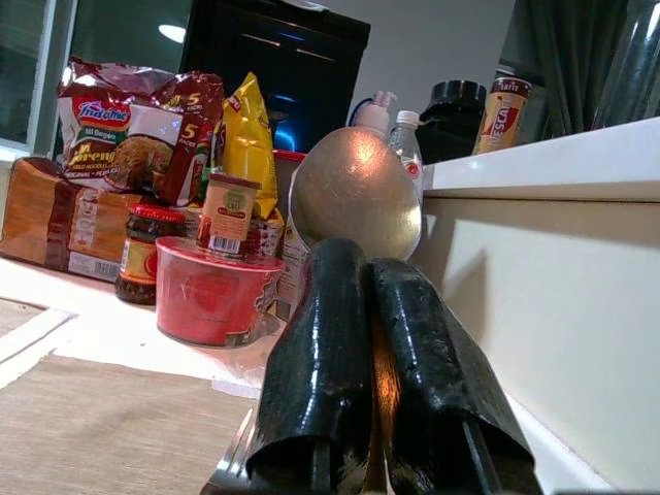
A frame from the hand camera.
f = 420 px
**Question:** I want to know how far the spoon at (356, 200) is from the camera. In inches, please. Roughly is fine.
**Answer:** ~5in

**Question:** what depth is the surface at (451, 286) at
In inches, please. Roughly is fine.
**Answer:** ~20in

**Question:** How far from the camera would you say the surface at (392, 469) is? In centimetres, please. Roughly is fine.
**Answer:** ~6cm

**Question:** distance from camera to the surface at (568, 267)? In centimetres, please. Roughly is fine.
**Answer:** ~32cm

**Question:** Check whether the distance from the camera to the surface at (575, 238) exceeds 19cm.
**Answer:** yep

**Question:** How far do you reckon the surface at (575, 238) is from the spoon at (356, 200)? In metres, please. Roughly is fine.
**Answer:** ~0.25m

